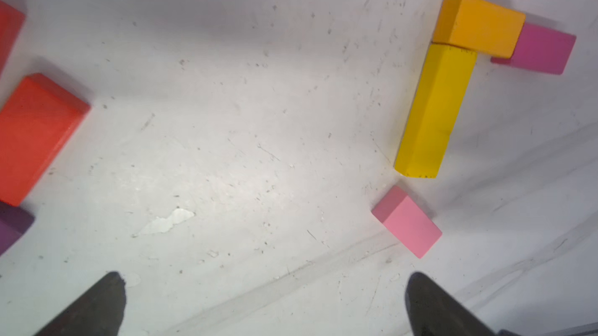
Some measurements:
- What's the minimum gripper opening that fits around the yellow block at (x=449, y=63)?
- approx. 3.3 centimeters
- I'm wondering whether the pink block at (x=396, y=211) is less wide than 5.6 centimeters. Answer yes or no.
- yes
- The orange block at (x=41, y=115) or the pink block at (x=396, y=211): which one is nearer the camera?
- the orange block
- Say the depth of the yellow block at (x=449, y=63).
- approx. 19.1 centimeters
